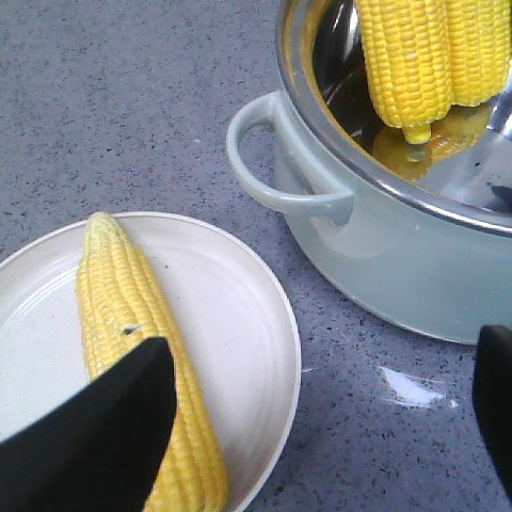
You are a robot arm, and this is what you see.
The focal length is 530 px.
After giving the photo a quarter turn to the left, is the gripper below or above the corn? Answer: below
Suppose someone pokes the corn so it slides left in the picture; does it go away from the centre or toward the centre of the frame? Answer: toward the centre
